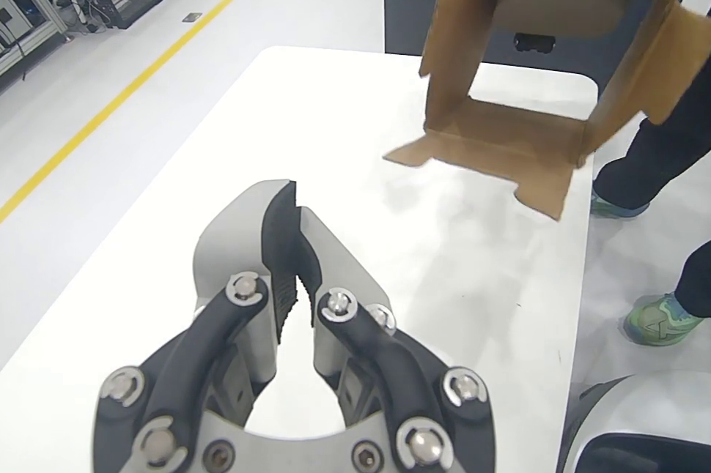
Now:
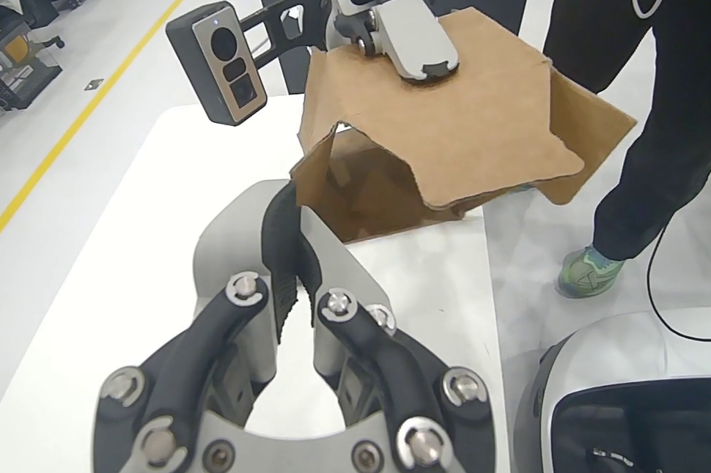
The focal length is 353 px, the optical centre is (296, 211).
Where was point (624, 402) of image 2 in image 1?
[662, 457]
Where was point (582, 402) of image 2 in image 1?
[618, 445]
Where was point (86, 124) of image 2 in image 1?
[178, 55]
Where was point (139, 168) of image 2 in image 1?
[232, 98]
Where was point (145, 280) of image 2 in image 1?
[220, 203]
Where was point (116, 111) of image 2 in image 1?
[208, 47]
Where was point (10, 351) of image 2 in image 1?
[73, 246]
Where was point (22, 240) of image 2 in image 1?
[101, 150]
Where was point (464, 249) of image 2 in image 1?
[558, 250]
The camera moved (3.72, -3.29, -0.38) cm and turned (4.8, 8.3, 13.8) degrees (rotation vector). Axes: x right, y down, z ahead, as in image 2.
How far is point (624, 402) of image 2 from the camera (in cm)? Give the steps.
Match in image 1: (662, 457)
Lens distortion: too large to triangulate
Estimated depth ≈ 60.0 cm
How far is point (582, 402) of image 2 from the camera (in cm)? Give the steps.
Match in image 1: (618, 445)
Lens distortion: too large to triangulate
Estimated depth ≈ 61.9 cm
